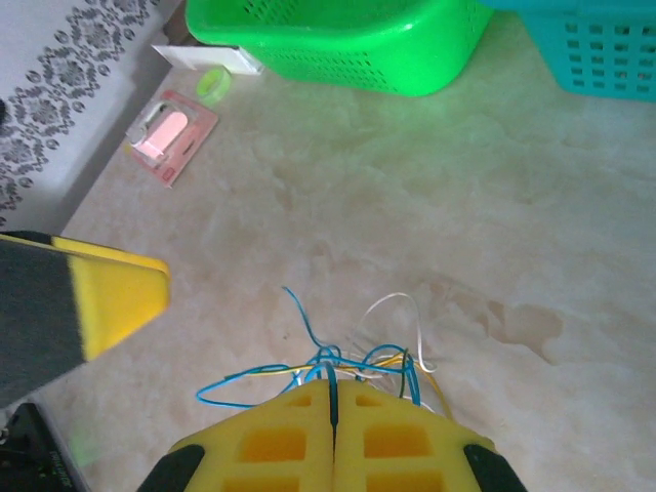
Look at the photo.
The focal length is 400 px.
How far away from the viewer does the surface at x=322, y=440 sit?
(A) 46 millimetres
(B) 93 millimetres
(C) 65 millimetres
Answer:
(C) 65 millimetres
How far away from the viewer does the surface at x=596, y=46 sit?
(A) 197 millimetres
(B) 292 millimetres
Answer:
(A) 197 millimetres
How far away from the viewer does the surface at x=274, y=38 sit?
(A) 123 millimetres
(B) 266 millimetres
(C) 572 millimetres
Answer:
(B) 266 millimetres
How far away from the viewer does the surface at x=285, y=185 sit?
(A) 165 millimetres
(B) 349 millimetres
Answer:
(B) 349 millimetres
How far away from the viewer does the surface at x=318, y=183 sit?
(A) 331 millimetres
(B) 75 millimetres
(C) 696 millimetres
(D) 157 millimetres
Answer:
(A) 331 millimetres
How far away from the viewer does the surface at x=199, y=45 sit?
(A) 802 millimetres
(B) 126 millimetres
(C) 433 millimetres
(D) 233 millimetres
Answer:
(C) 433 millimetres
